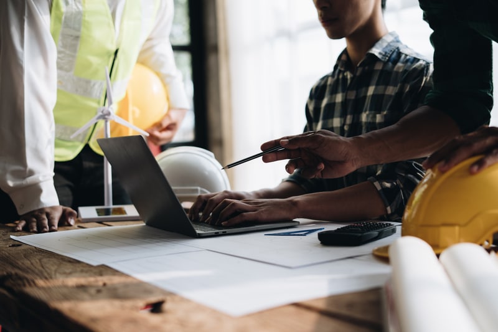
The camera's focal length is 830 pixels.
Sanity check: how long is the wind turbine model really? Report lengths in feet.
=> About 1 ft
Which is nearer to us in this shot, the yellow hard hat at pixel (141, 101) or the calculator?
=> The calculator
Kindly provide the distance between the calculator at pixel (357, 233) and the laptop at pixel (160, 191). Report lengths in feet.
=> About 1 ft
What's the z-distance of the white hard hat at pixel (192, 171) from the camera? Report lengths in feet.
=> About 7 ft
